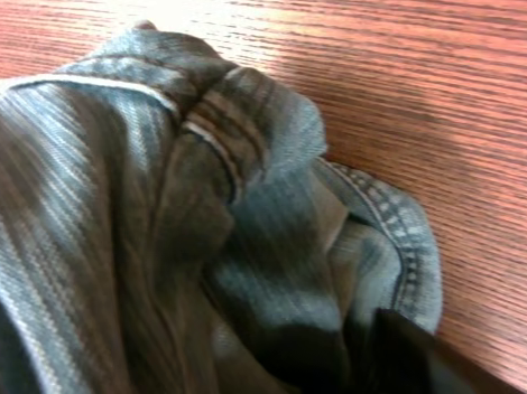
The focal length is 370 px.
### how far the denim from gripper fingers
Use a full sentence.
Measured from the fingertips, the denim is 0.040m away.

